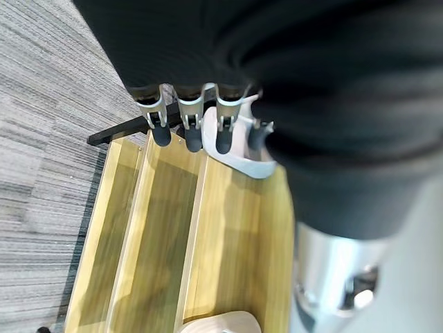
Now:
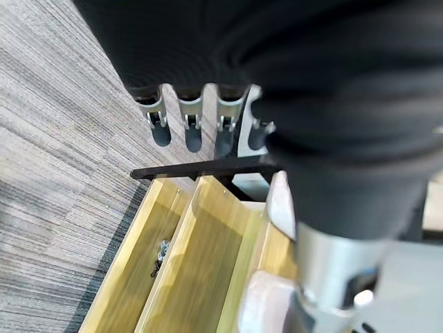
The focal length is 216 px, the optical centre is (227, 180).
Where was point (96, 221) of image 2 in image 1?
[64, 192]
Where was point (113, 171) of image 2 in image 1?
[67, 141]
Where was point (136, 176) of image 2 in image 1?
[93, 142]
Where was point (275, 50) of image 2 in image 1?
on the gripper
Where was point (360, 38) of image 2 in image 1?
on the gripper
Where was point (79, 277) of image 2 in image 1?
[62, 245]
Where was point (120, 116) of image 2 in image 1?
[59, 80]
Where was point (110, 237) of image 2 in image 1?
[83, 205]
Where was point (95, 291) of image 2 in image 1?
[83, 255]
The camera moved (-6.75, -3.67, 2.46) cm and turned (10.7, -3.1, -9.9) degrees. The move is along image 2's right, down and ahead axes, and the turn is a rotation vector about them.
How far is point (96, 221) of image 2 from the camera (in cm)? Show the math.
In image 1: (64, 192)
Lens distortion: small
Without the rotation = (64, 192) rotated by (-10.7, 3.1, 9.9) degrees = (76, 205)
Disparity in x = 76 - 96 = -20 px
Pixels from centre = 76 - 227 = -151 px
Depth = (focal length * move right - pixels from centre * move ahead) / disparity = (216 * (-6.75) - (-151) * 2.46) / (-20) = (-1458 - (-371.46)) / (-20) = -1086.54 / (-20) = 54.3 cm
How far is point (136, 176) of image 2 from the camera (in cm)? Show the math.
In image 1: (93, 142)
Lens distortion: small
Without the rotation = (93, 142) rotated by (-10.7, 3.1, 9.9) degrees = (116, 163)
Disparity in x = 116 - 136 = -20 px
Pixels from centre = 116 - 227 = -111 px
Depth = (focal length * move right - pixels from centre * move ahead) / disparity = (216 * (-6.75) - (-111) * 2.46) / (-20) = (-1458 - (-273.06)) / (-20) = -1184.94 / (-20) = 59.2 cm
